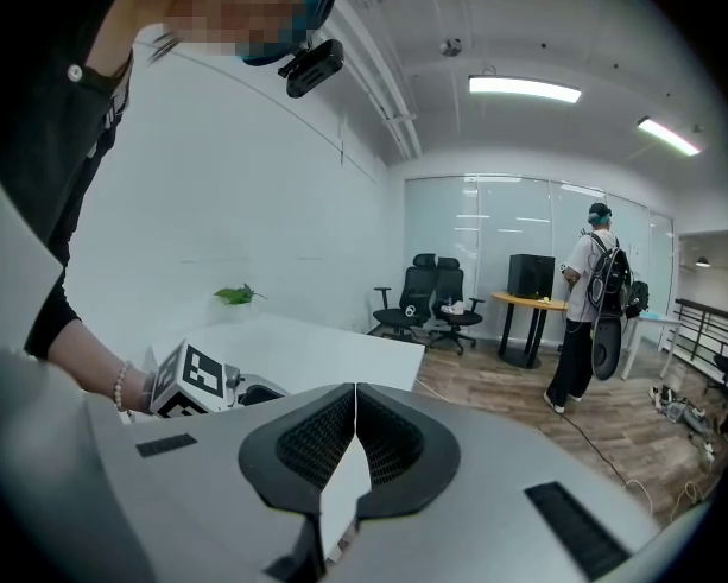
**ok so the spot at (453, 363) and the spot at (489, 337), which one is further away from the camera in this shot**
spot at (489, 337)

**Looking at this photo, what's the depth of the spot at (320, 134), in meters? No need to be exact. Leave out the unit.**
1.2

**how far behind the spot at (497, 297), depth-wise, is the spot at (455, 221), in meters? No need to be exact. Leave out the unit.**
0.6

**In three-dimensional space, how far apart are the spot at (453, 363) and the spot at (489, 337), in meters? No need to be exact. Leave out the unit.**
1.1

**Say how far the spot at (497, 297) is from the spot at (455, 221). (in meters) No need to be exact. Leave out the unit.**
1.2

